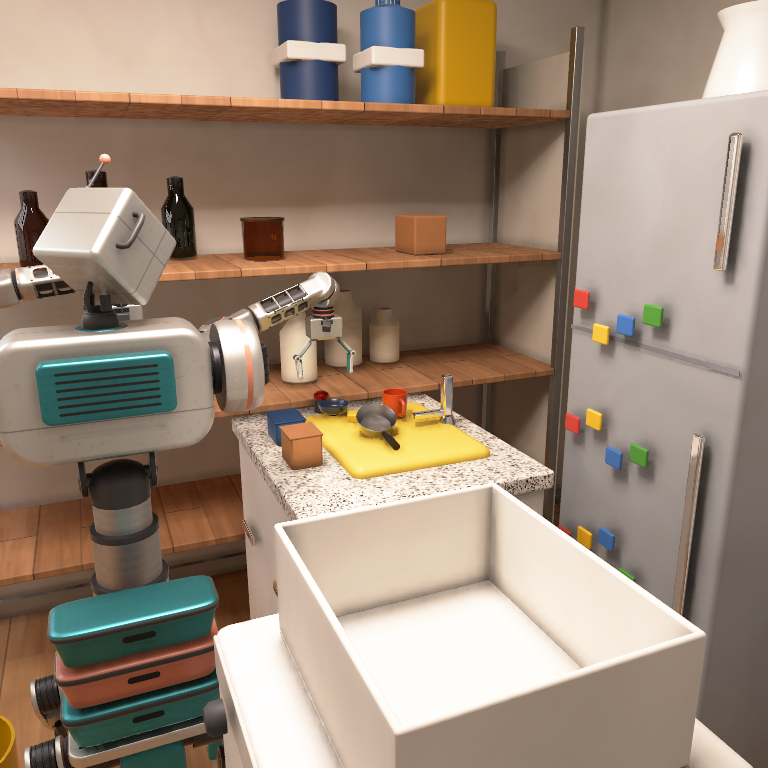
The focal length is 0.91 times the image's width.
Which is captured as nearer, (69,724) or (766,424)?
(69,724)

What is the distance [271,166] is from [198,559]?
1.643 meters

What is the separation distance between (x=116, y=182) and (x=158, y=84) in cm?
37.3

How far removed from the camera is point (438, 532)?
4.187ft

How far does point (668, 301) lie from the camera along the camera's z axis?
1.691m

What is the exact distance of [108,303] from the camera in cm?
140.2

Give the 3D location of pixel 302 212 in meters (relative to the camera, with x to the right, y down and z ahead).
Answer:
(-0.323, -0.679, 2.799)

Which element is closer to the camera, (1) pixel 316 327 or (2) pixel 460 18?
(1) pixel 316 327

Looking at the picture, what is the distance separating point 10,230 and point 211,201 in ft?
2.271

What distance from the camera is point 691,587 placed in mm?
1725

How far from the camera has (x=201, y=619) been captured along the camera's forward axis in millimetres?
1374

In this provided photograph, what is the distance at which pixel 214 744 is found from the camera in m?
1.889

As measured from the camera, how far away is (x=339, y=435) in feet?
6.835

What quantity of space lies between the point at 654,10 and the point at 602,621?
2.682 metres

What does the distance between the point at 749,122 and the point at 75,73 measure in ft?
6.831

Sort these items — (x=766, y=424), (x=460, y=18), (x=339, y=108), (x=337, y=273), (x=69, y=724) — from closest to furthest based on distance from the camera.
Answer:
(x=69, y=724)
(x=766, y=424)
(x=339, y=108)
(x=460, y=18)
(x=337, y=273)

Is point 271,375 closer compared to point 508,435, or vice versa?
point 271,375

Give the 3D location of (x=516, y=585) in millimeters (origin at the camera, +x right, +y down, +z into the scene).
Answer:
(236, 359, 1259)

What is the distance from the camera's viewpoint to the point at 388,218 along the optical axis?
9.665 ft

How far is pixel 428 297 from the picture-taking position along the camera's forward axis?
3111 mm

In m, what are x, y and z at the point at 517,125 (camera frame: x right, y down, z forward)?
(0.533, -1.033, 2.824)

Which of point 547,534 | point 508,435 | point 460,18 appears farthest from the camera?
point 508,435

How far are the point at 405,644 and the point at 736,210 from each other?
43.74 inches
